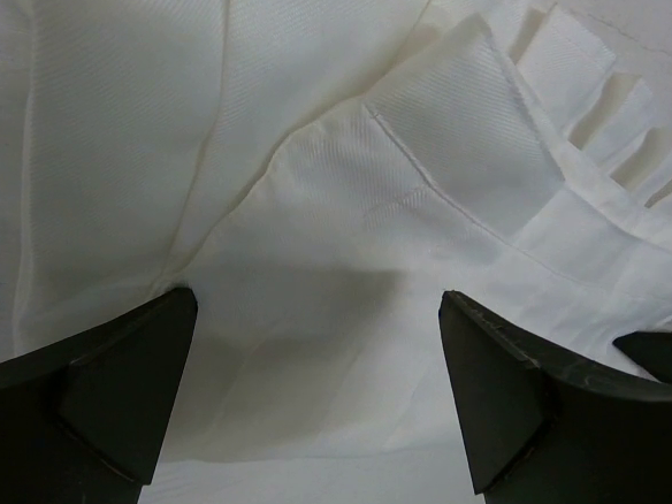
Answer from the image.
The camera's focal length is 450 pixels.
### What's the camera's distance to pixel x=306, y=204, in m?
About 0.149 m

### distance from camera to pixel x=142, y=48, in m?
About 0.106 m

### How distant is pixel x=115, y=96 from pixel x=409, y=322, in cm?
About 14.9 cm

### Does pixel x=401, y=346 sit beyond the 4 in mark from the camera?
Yes

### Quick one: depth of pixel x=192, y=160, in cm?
About 12.5 cm

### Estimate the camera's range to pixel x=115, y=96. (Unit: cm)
About 10.8 cm

